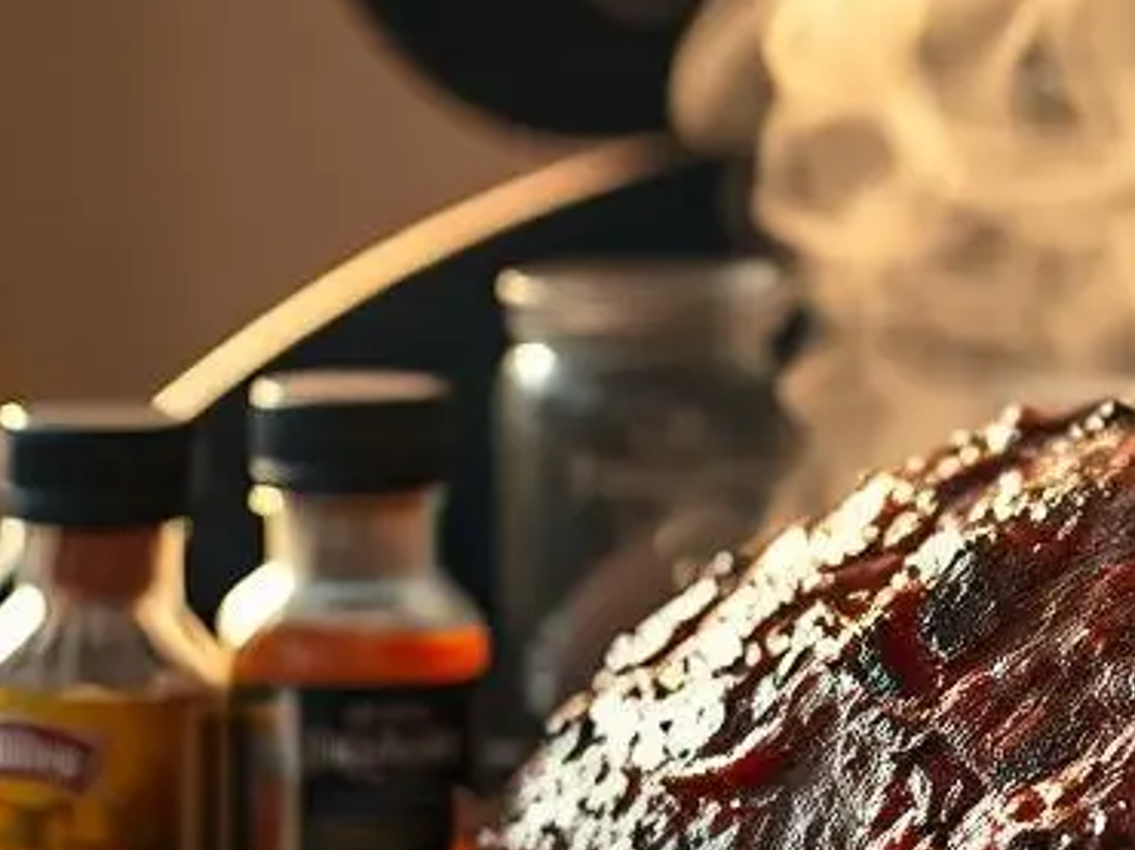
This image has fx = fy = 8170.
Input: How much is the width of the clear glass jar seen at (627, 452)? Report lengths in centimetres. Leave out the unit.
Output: 6.0
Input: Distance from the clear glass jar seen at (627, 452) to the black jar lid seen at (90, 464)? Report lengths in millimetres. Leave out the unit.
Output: 164
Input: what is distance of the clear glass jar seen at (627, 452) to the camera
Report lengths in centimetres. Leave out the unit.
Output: 171.0
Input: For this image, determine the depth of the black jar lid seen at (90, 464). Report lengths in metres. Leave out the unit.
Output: 1.577
